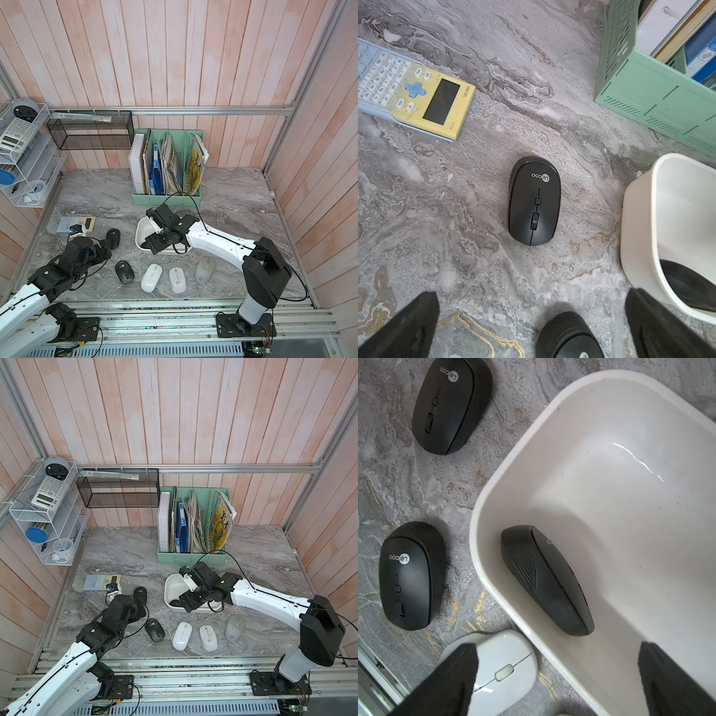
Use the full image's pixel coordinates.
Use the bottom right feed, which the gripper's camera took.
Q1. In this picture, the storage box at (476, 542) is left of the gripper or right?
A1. left

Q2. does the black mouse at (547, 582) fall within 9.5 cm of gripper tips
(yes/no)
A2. Yes

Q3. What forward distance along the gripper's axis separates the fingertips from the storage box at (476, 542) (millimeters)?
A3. 66

